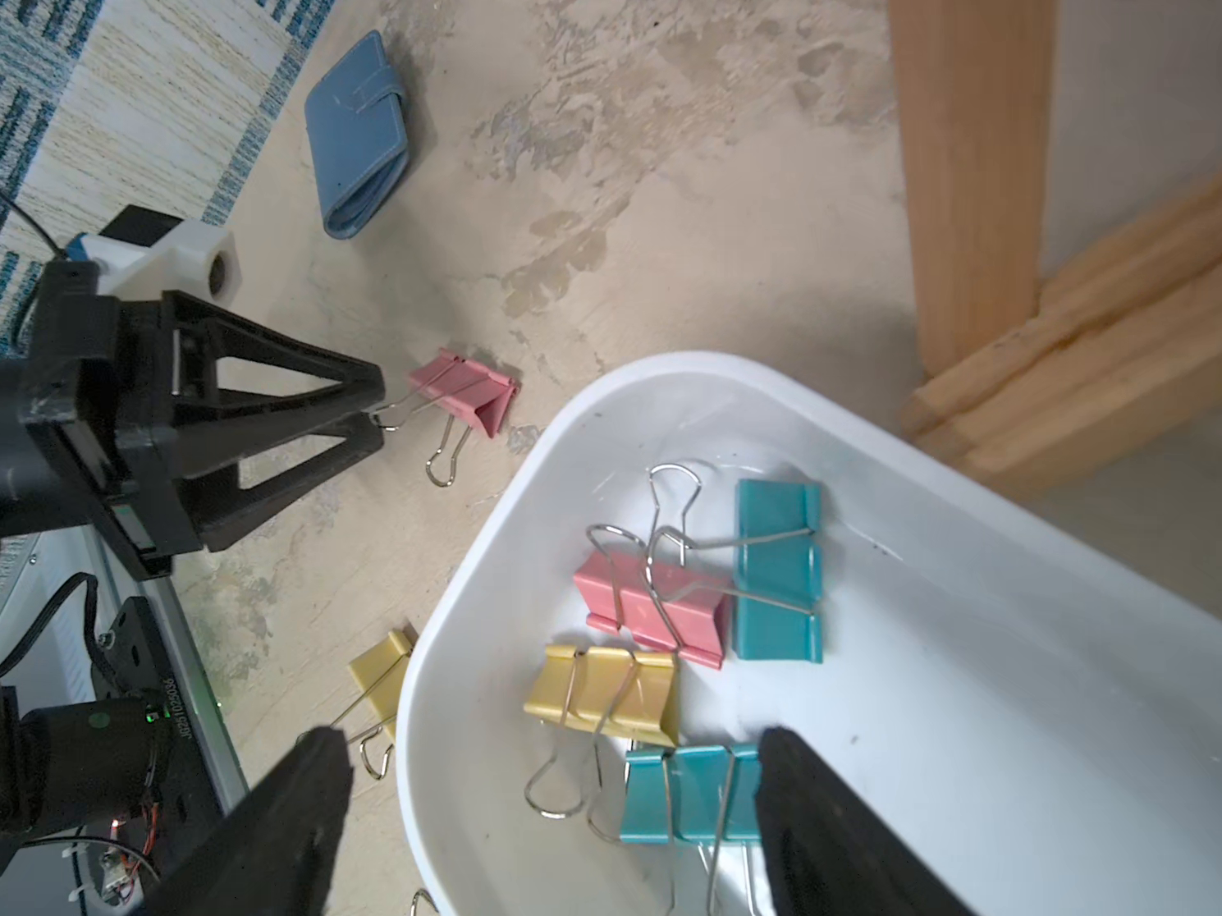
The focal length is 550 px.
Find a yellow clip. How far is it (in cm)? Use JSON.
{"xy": [644, 719], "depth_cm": 18.1}
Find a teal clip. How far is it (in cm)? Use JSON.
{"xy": [775, 565], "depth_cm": 16.9}
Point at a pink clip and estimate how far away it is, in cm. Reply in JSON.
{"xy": [474, 391], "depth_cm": 25.8}
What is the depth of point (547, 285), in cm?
26.1
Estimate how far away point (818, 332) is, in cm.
19.3
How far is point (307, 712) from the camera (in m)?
0.297
